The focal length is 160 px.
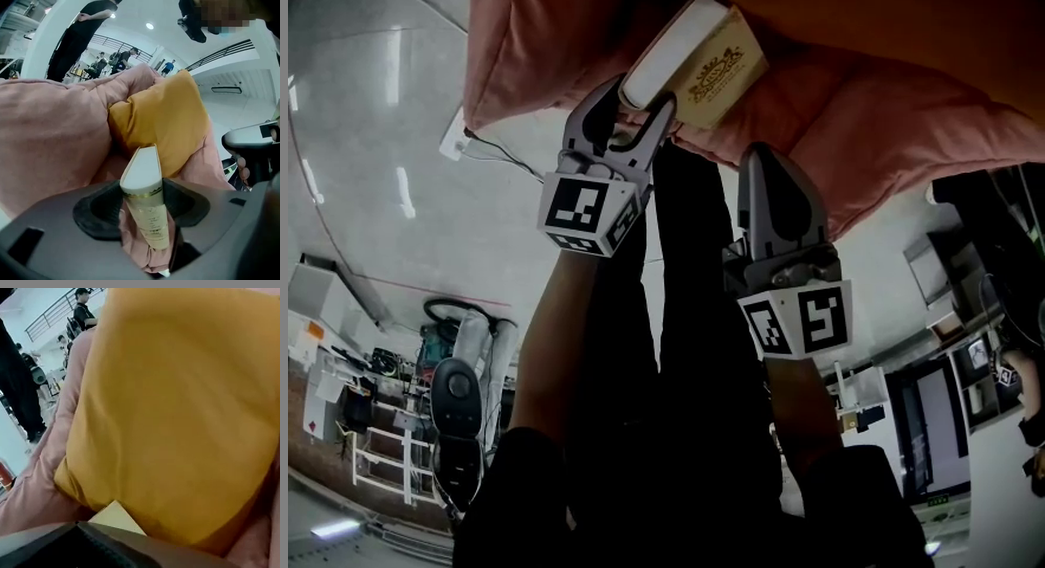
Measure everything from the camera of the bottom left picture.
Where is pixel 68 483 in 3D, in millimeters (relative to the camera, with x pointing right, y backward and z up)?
(-126, -258, -104)

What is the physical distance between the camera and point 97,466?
236mm

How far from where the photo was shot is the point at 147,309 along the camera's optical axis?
0.748 ft

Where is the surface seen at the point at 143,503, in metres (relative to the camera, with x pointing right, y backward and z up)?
(0.010, -0.230, -0.112)

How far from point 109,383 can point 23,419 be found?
1.43 meters

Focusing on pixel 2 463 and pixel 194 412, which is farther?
pixel 2 463

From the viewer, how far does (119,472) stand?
231 mm

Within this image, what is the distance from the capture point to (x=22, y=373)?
1136mm

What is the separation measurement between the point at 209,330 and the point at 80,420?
238 millimetres

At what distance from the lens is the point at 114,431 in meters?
0.23

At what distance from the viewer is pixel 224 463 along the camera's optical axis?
0.22m

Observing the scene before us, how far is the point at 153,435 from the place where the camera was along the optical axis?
0.22m

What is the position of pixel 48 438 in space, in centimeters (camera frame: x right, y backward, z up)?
(-22.4, -34.8, -2.4)

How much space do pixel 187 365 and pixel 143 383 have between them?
0.212ft

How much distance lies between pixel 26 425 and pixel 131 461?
147.2 cm

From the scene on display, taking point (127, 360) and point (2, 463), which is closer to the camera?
point (127, 360)

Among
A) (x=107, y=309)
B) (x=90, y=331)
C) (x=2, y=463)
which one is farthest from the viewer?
(x=2, y=463)

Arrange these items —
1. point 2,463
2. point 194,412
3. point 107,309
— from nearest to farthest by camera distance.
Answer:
point 194,412, point 107,309, point 2,463

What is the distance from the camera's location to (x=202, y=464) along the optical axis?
0.22 metres

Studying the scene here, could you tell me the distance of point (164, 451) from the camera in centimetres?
22.3

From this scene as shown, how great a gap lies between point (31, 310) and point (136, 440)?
8.32 meters

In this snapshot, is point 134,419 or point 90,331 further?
point 90,331

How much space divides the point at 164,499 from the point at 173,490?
0.02 m
